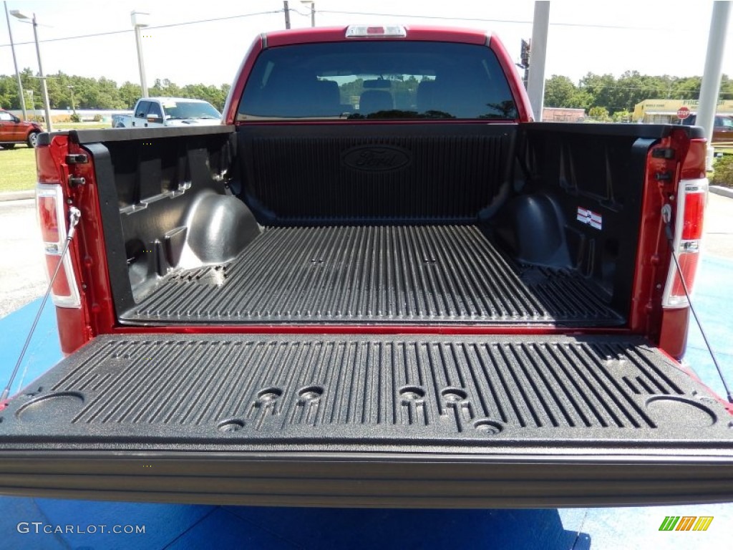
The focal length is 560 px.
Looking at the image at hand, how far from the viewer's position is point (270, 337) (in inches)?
85.7

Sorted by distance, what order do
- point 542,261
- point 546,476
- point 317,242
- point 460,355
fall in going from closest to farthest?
point 546,476, point 460,355, point 542,261, point 317,242

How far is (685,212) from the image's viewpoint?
73.9 inches

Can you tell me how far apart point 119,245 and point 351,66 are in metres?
2.24

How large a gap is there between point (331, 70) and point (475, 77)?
976 millimetres

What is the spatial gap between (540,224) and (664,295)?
1.05m

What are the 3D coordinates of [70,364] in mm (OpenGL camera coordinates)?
(-1034, -311, -1943)

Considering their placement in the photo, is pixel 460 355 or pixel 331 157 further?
pixel 331 157

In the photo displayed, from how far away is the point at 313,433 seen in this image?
150 centimetres

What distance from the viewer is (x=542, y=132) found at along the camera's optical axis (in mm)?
3234

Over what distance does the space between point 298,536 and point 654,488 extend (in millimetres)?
1484

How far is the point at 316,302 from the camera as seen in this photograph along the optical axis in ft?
8.06

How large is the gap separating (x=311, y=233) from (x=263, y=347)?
1.67m

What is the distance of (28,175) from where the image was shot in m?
14.8

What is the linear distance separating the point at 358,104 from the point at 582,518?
283 centimetres

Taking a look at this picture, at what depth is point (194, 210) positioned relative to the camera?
3.04 metres

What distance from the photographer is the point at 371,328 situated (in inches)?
86.0

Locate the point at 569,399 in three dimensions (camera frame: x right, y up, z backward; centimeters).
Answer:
(61, -37, -166)

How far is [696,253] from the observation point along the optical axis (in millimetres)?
1949

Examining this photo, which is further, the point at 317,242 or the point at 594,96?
the point at 594,96

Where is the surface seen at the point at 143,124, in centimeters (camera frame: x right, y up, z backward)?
(-722, 486, -1803)

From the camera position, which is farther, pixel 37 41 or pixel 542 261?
pixel 37 41

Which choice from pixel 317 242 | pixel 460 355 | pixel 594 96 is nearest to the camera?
pixel 460 355
